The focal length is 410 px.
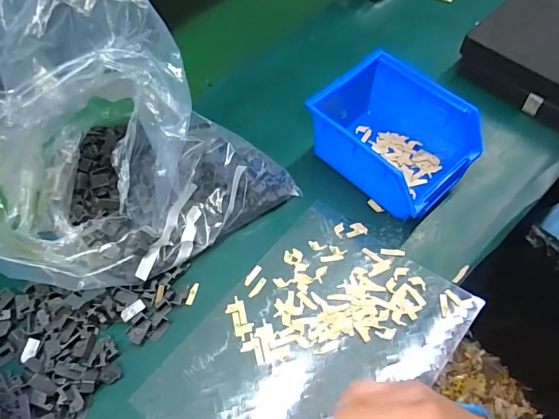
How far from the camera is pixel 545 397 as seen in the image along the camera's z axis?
686 mm

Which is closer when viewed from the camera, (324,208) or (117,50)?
(117,50)

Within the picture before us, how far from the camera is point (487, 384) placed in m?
0.728

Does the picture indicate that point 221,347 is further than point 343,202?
No

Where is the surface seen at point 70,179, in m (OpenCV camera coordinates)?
(-0.197, -0.026, 0.392)

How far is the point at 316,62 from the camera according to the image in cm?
51.9

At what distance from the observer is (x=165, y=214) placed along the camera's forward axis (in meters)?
0.350

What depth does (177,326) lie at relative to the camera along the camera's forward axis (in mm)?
349

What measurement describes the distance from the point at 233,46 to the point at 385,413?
1.501ft

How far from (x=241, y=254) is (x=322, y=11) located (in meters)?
0.364

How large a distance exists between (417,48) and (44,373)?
1.777ft

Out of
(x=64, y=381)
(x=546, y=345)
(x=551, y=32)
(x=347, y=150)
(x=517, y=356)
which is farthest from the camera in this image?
(x=517, y=356)

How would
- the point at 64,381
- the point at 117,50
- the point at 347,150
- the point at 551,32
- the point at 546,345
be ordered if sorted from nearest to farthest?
the point at 117,50, the point at 64,381, the point at 347,150, the point at 551,32, the point at 546,345

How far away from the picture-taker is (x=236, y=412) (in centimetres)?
30.8

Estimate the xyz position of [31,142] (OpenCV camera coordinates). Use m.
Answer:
(-0.222, -0.057, 0.376)

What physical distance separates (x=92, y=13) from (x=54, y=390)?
0.277m

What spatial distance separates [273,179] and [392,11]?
0.331 m

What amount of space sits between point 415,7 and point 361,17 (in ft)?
0.264

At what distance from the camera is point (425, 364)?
0.316m

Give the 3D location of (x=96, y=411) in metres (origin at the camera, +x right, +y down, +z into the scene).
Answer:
(-0.147, 0.162, 0.311)

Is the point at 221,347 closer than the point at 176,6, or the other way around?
the point at 221,347

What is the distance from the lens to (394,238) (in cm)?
39.2

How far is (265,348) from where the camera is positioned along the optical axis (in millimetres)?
336
